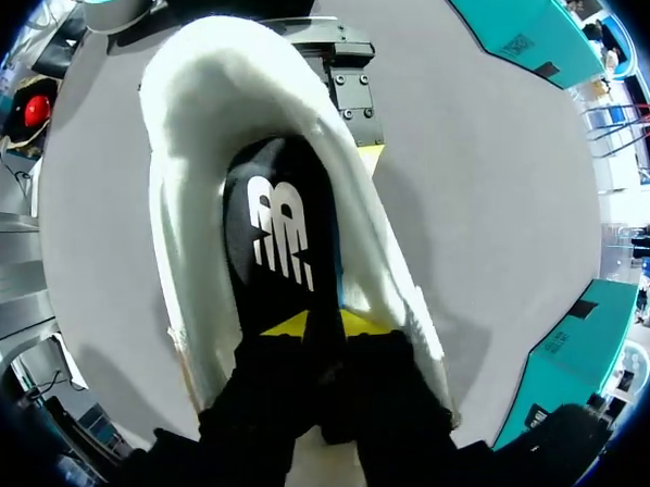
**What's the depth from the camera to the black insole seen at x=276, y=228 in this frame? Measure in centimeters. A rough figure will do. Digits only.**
11

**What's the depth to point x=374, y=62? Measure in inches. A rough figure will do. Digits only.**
6

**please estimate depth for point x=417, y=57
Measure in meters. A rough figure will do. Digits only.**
0.15

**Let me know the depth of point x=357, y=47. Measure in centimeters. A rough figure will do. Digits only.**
9

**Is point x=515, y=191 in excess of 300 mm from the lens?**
Nope

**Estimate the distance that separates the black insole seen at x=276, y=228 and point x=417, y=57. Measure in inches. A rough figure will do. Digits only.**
8

